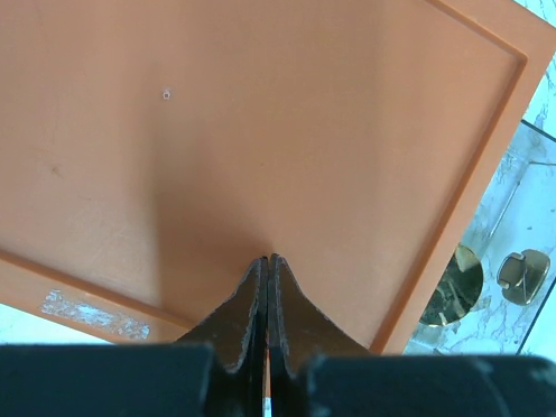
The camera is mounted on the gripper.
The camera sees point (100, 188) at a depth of 138 mm.
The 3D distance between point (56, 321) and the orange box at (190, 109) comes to 80 mm.
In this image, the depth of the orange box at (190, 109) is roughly 139 mm.
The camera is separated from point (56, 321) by 138 mm.
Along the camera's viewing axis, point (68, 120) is 133 mm out.
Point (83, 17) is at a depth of 129 mm.
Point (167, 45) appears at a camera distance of 135 mm.
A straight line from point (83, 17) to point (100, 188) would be 51 mm long.
